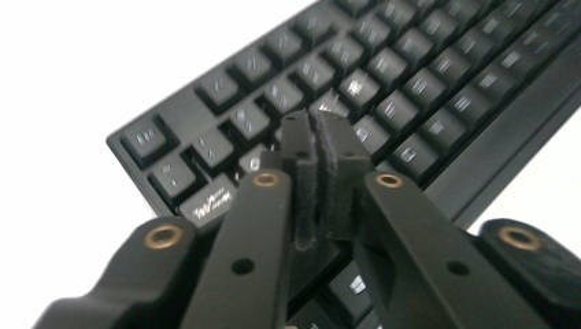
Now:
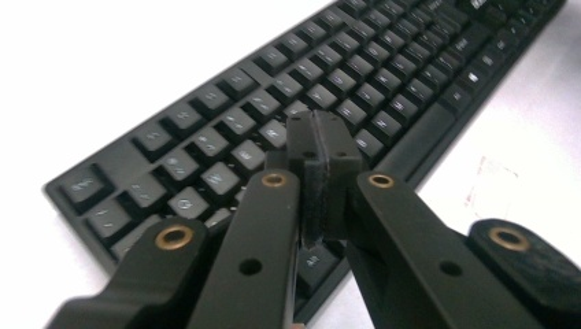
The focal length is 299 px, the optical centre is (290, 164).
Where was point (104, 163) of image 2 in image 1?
[168, 115]
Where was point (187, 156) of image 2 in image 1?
[257, 110]
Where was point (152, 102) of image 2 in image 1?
[214, 50]
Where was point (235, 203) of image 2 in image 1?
hidden
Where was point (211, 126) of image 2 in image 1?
[286, 76]
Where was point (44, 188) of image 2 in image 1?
[107, 140]
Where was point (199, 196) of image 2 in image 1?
hidden
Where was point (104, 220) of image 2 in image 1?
[168, 177]
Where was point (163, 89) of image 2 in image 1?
[226, 37]
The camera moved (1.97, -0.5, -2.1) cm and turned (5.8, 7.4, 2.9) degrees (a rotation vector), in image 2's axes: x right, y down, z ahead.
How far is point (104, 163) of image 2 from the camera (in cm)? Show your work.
Same point in image 1: (168, 115)
Lens distortion: small
With the camera's turn undone = (168, 115) rotated by (-5.8, -7.4, -2.9) degrees = (120, 151)
Disparity in x = 120 − 104 = 16 px
Pixels from centre = 120 − 290 = -170 px
Depth = (focal length × move right − pixels from centre × move ahead) / disparity = (299 × 1.97 − (-170) × (-2.1)) / 16 = (589.03 − 357) / 16 = 232.03 / 16 = 14.5 cm
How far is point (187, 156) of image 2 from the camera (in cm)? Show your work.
Same point in image 1: (257, 110)
Lens distortion: small
With the camera's turn undone = (257, 110) rotated by (-5.8, -7.4, -2.9) degrees = (216, 143)
Disparity in x = 216 − 187 = 29 px
Pixels from centre = 216 − 290 = -74 px
Depth = (focal length × move right − pixels from centre × move ahead) / disparity = (299 × 1.97 − (-74) × (-2.1)) / 29 = (589.03 − 155.4) / 29 = 433.63 / 29 = 15.0 cm
